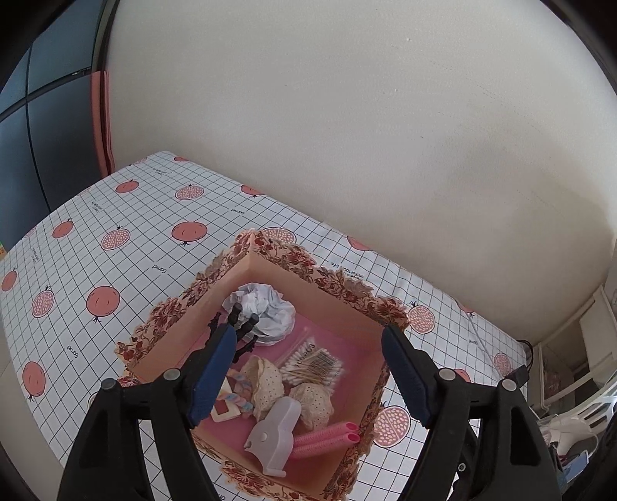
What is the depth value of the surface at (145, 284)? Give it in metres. about 0.319 m
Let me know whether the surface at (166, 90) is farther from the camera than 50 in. nope
